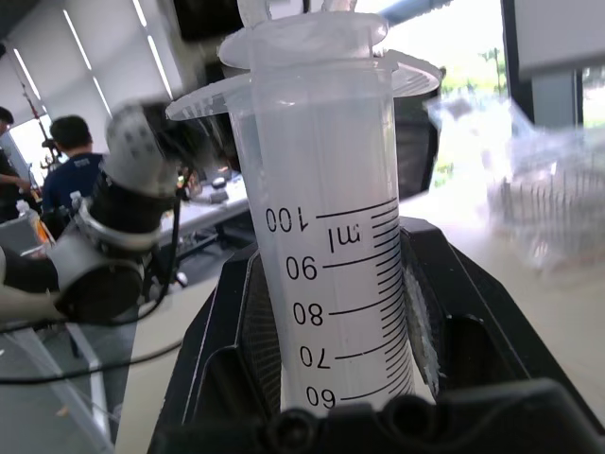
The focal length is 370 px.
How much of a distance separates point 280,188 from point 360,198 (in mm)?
16

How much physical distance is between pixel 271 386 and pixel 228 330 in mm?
16

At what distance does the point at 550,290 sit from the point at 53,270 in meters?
0.485

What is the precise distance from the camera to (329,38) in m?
0.069

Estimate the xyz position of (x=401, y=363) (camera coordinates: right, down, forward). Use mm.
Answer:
(25, 33, 88)

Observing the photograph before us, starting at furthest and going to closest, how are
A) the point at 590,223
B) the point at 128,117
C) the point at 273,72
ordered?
the point at 590,223 → the point at 128,117 → the point at 273,72

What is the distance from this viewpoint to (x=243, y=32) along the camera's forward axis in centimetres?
7.0

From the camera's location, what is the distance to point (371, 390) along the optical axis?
86 mm

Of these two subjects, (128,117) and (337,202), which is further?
(128,117)

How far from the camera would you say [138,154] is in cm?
25.9

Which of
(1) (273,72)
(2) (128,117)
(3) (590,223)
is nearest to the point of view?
(1) (273,72)

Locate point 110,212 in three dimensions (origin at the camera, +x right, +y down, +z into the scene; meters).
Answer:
(-0.141, -0.010, 0.279)

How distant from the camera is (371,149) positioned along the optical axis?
73mm

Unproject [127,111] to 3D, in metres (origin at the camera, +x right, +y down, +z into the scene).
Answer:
(-0.116, -0.078, 0.253)

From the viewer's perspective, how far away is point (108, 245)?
0.934ft

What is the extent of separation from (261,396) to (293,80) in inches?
2.21

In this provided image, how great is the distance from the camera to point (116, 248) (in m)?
0.287

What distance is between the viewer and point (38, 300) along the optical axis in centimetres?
29.0

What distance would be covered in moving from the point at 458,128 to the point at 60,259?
55.1 centimetres

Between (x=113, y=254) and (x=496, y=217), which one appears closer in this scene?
(x=113, y=254)

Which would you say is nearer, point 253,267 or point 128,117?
point 253,267

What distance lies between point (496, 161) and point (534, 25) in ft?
1.769

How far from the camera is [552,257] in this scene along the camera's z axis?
1.367 ft
